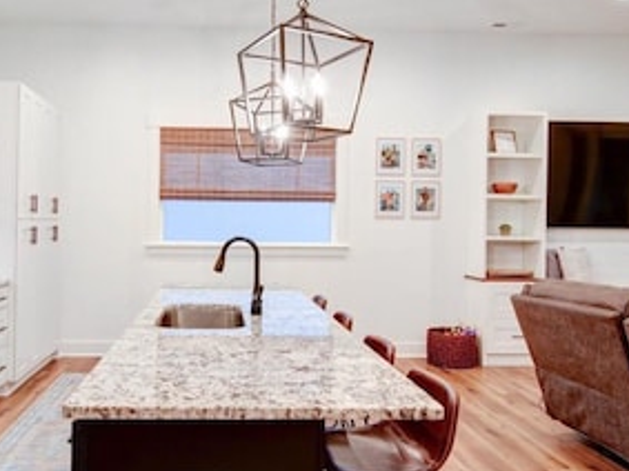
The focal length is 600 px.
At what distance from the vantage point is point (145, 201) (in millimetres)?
5568

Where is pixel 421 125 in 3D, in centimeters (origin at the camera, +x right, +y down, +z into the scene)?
(98, -109, 610)

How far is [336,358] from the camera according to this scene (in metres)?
2.00

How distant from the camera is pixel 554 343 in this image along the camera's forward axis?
368cm

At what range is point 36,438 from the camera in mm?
3379

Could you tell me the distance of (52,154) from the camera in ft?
16.3

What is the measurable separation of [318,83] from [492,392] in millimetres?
3585

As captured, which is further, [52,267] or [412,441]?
[52,267]

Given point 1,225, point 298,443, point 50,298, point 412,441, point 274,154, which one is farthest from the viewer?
point 50,298

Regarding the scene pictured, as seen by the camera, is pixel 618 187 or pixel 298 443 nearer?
pixel 298 443

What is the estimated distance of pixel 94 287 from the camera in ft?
18.0

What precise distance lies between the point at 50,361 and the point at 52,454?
85.5 inches

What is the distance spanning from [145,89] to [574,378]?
13.8 feet

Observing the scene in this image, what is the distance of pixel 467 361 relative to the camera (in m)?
5.70

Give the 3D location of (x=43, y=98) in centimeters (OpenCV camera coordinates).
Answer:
(-234, -117, 484)

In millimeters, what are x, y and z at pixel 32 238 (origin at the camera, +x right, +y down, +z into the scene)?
(-2257, 25, 4480)

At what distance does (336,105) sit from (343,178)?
731mm

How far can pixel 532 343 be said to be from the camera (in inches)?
154

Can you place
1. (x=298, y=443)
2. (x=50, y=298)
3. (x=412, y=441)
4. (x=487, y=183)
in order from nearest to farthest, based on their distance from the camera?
1. (x=298, y=443)
2. (x=412, y=441)
3. (x=50, y=298)
4. (x=487, y=183)

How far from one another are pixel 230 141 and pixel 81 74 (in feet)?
5.09

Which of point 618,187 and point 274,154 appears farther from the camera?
point 618,187

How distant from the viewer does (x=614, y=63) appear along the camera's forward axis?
20.9ft

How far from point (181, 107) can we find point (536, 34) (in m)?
3.54
